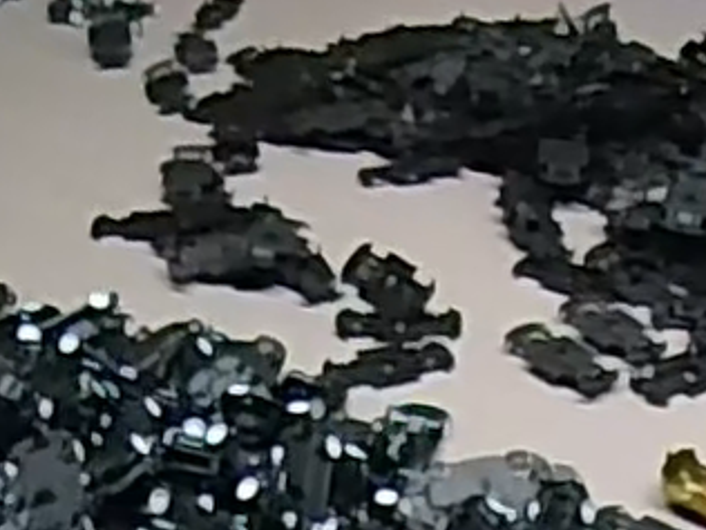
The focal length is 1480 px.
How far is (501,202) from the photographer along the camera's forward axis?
0.888 meters

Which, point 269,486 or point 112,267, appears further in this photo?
point 112,267

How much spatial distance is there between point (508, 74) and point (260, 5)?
0.262 m

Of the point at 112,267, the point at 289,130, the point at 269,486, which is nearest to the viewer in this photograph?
the point at 269,486

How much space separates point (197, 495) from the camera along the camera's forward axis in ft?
1.924

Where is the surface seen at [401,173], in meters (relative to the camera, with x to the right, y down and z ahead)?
(0.030, -0.057, 0.938)

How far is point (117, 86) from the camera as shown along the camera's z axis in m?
1.062

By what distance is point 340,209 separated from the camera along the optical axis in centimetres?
88.6

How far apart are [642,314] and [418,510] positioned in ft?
0.681

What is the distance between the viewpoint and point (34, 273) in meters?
0.832

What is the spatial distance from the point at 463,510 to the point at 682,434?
137 millimetres

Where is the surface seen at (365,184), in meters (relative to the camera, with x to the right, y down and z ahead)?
(0.008, -0.049, 0.923)

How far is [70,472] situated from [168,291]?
22.6 centimetres

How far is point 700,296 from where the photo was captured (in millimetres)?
785

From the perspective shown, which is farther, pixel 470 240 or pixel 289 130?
pixel 289 130

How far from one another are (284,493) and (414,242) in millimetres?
268

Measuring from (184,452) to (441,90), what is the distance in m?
0.462

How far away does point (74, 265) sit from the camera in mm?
845

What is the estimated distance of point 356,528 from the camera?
1.951 ft

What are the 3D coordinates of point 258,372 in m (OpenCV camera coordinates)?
(-0.044, 0.050, 0.690)

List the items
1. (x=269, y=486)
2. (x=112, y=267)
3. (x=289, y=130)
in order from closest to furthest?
(x=269, y=486), (x=112, y=267), (x=289, y=130)

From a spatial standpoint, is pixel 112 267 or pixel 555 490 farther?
pixel 112 267

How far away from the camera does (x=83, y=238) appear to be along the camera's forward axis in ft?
2.883
